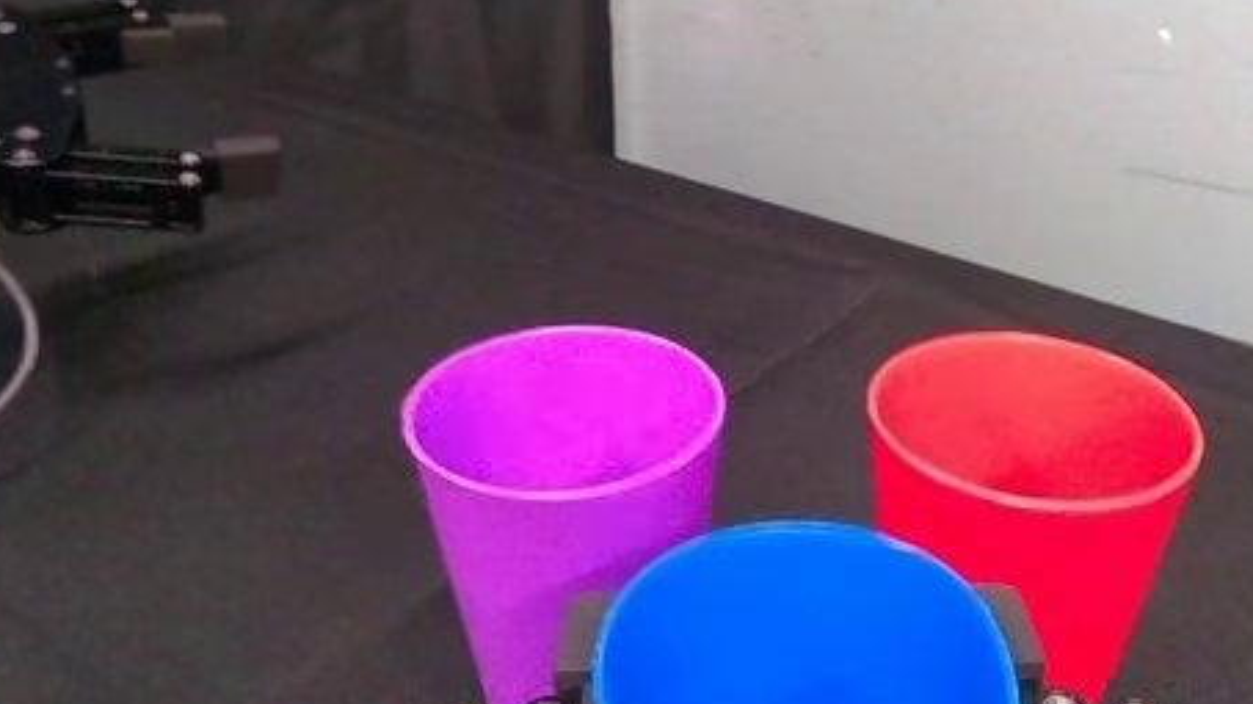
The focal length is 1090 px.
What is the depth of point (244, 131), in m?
0.640
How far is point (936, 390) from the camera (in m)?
0.243
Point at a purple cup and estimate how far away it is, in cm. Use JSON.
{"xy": [561, 445], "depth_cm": 25.4}
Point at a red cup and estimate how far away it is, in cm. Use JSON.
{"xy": [1033, 459], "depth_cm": 25.1}
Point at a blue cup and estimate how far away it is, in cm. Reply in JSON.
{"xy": [807, 694], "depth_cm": 18.3}
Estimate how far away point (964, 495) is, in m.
0.190
